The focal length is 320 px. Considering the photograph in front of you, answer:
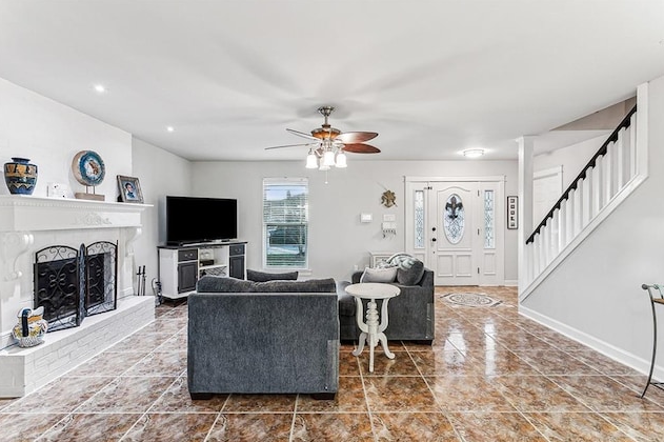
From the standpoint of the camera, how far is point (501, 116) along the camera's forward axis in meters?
3.77

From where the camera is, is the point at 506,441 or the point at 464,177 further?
the point at 464,177

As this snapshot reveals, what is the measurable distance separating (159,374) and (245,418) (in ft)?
3.71

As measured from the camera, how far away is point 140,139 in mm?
4728

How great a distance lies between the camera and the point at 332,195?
21.3 ft

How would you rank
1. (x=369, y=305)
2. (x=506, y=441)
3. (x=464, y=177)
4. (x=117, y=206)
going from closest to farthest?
(x=506, y=441) < (x=369, y=305) < (x=117, y=206) < (x=464, y=177)

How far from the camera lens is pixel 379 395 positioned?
99.1 inches

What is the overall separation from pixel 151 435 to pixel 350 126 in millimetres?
3641

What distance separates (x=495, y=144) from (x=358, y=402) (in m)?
4.49

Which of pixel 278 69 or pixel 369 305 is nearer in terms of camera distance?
pixel 278 69

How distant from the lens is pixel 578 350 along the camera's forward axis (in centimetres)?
336

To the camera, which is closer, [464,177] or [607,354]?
[607,354]

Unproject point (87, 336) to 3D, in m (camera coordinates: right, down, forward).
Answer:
(-2.40, 1.13, 3.14)

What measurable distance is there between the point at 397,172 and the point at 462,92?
350 centimetres

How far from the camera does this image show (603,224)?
10.9 ft

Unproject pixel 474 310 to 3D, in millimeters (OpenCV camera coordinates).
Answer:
(2137, 1355, 4828)

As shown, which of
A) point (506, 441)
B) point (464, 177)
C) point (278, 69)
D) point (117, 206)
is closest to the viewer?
point (506, 441)

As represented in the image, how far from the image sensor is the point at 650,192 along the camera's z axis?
9.26 feet

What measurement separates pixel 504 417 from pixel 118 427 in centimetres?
263

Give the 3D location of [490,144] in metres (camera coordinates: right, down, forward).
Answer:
(2.55, -1.23, 5.15)

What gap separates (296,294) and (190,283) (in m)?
3.56

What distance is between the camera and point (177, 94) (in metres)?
3.03

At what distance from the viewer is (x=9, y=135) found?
276 centimetres
